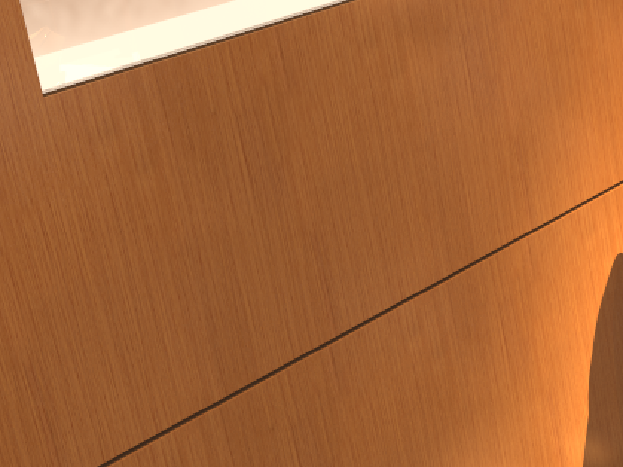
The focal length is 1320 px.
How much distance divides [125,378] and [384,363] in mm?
500

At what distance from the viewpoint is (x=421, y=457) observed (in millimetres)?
2294

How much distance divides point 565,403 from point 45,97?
126 cm

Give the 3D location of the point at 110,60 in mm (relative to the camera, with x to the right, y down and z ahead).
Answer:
(-269, -234, 1806)

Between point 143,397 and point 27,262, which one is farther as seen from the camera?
point 143,397

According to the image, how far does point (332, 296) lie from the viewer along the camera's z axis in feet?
6.94

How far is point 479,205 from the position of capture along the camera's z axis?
2321 mm

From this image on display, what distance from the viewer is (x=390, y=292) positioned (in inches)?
86.6

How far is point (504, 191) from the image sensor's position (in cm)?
236

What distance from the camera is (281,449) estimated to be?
2.08 m

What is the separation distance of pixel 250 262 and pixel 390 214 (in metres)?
0.29

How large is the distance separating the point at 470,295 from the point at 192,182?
641 mm

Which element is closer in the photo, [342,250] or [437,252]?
[342,250]

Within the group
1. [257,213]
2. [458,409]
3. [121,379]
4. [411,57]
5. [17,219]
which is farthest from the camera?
[458,409]

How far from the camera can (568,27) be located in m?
2.43

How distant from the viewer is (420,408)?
228cm

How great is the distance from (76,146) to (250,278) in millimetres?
360

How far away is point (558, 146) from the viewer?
2447mm

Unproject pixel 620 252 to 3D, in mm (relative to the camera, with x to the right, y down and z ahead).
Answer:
(621, 39, 2615)

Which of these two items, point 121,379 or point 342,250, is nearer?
point 121,379

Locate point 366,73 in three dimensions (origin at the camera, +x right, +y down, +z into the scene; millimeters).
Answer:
(88, -256, 2106)

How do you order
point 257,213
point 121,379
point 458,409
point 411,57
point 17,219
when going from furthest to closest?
point 458,409
point 411,57
point 257,213
point 121,379
point 17,219

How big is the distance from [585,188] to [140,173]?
3.31 feet
